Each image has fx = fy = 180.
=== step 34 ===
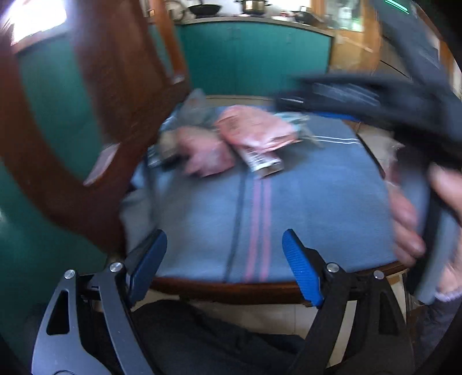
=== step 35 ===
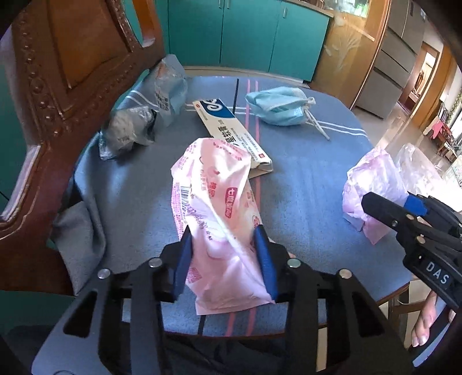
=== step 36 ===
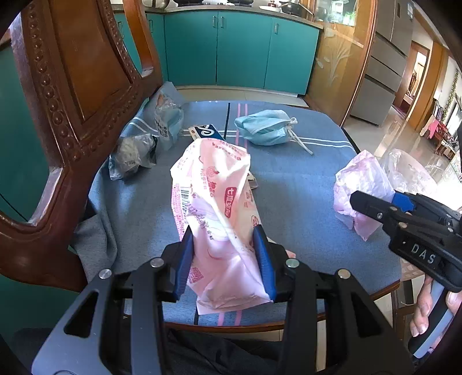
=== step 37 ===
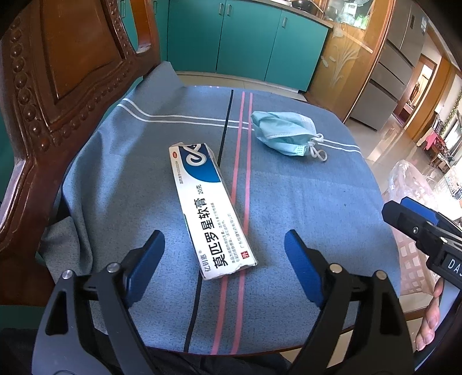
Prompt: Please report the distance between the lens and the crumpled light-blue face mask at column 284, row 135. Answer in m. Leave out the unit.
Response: 0.188

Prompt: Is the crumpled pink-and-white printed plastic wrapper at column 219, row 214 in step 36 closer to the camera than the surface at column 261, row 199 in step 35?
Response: yes

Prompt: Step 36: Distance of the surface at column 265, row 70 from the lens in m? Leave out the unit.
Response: 1.278

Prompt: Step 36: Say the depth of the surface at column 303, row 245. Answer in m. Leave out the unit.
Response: 0.170

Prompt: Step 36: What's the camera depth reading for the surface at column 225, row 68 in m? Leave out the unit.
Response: 1.271

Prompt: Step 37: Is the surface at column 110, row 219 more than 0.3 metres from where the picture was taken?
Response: no

